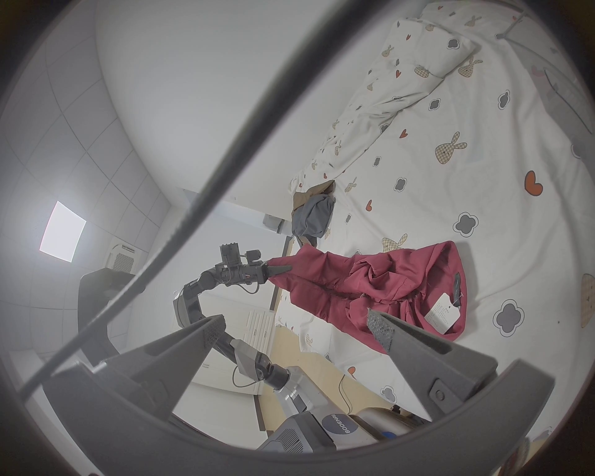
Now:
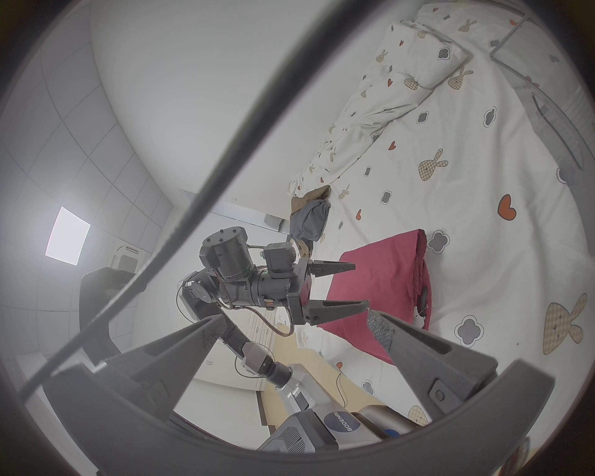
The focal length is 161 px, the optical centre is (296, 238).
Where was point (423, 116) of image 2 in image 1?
[435, 103]
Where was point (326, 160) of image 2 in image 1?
[330, 155]
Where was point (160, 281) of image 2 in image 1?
[157, 281]
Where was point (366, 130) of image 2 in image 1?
[374, 120]
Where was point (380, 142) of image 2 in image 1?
[389, 132]
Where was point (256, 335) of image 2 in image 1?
[253, 337]
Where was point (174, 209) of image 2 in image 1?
[172, 208]
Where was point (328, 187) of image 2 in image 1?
[333, 182]
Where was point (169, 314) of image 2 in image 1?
[165, 315]
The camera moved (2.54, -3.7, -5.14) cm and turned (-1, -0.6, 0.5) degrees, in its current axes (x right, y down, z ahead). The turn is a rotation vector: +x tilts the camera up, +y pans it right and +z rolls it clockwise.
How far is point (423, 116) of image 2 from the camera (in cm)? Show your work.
Same point in image 1: (435, 103)
Lens distortion: too large to triangulate
Depth ~ 31.1 cm
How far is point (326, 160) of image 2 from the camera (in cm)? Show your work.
Same point in image 1: (330, 155)
Lens distortion: too large to triangulate
Depth ~ 93.3 cm
